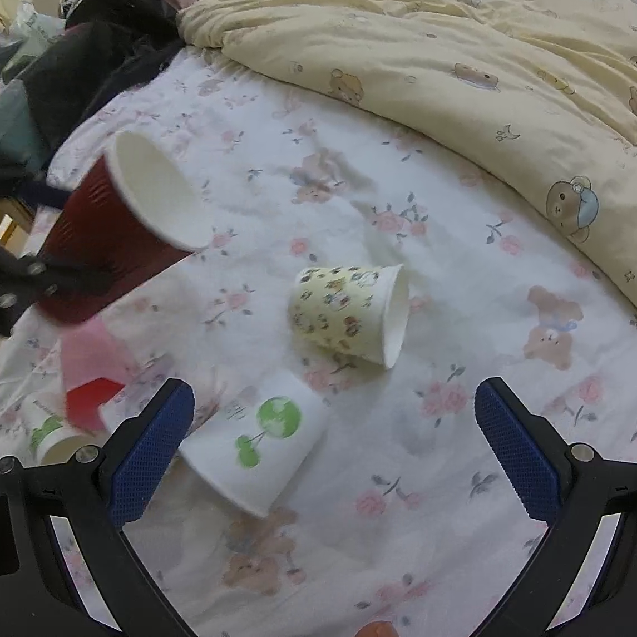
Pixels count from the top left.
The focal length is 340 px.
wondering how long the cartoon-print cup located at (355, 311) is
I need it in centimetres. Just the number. 8.5
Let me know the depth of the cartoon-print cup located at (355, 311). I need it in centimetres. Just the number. 20.5
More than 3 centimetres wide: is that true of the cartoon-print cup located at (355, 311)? yep
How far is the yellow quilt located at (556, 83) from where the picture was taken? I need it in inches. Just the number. 11.5
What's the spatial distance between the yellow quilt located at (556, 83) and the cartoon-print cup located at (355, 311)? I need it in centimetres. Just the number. 37.0
